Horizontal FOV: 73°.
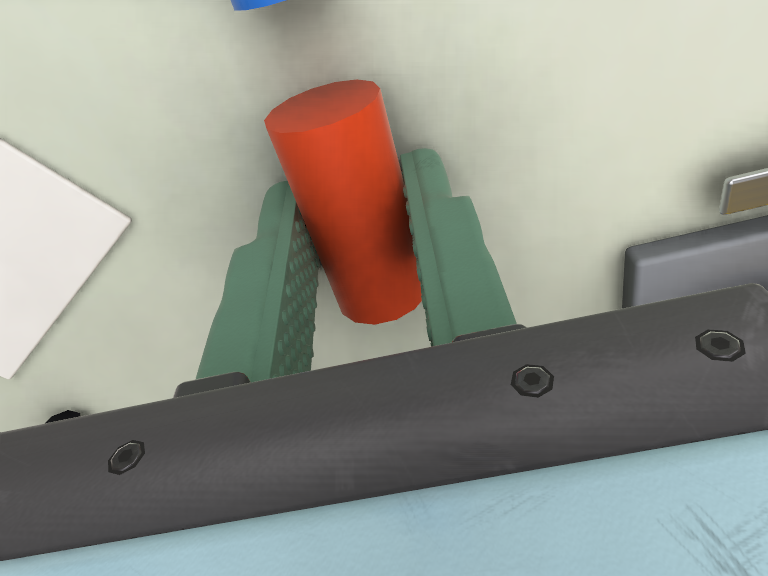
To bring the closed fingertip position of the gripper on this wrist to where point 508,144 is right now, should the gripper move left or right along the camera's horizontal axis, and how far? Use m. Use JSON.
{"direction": "right", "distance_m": 0.042}

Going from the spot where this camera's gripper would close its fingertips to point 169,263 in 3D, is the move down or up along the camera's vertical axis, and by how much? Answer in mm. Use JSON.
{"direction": "down", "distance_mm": 19}

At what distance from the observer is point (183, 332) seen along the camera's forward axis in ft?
0.594

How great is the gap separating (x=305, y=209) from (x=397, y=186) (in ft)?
0.076

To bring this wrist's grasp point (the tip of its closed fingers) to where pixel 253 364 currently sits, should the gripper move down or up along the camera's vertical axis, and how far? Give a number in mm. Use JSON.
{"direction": "down", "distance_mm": 40}

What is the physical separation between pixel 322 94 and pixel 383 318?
0.060 meters

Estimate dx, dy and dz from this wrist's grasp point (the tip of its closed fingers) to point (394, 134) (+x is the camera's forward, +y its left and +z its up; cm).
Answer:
(-0.9, -1.0, 1.5)

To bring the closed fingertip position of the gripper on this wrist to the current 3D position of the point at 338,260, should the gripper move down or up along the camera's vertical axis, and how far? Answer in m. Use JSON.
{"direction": "down", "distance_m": 0.019}

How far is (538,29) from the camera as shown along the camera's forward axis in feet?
0.414

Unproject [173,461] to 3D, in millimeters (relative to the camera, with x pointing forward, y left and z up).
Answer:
(63, 25, -21)

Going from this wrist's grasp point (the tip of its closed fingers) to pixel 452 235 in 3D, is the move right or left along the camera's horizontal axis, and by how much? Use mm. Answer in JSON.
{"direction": "right", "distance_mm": 21}

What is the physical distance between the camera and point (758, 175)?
143mm

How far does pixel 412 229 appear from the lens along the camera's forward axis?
11.6 centimetres

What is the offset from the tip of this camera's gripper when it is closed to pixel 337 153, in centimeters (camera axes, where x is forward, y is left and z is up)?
(-3.6, 0.3, 0.3)

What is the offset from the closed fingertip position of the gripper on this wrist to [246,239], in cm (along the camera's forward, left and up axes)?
(0.9, 3.4, -1.2)

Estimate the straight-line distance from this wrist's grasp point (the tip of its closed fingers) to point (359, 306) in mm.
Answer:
32

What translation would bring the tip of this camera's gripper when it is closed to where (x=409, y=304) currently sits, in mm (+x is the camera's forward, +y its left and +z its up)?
(-5, -14, -31)

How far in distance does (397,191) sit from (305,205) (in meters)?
0.023

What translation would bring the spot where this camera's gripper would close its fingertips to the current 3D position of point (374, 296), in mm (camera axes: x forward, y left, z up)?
(-10, -5, -29)

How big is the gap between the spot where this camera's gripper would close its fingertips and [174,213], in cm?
5.4
